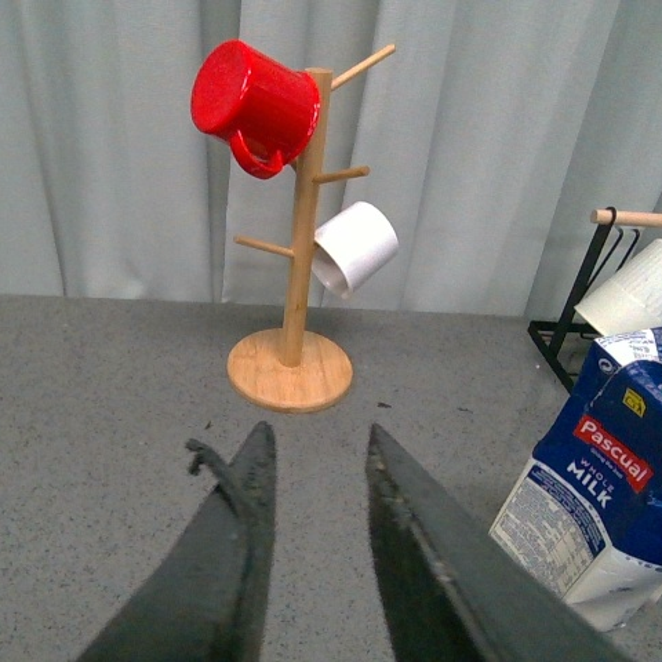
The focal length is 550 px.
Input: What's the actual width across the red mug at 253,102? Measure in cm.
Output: About 9.3 cm across.
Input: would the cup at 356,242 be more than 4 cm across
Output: yes
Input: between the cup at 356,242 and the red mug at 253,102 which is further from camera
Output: It would be the cup.
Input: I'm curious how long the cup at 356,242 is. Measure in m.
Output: It's 0.090 m long.
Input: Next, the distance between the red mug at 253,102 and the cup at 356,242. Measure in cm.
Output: Around 17.2 cm.
